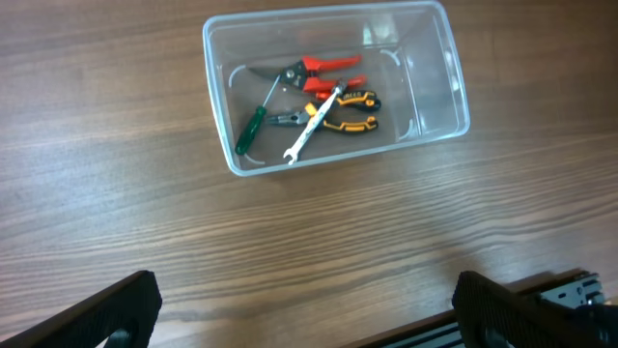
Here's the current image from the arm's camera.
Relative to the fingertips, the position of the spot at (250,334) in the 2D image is lower.
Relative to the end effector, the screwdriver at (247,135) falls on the left.
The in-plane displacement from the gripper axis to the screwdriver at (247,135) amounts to 3.4 in to the left and 2.7 in down.
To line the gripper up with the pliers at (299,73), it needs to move 0.6 in to the left.
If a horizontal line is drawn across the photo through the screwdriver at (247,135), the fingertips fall below it.
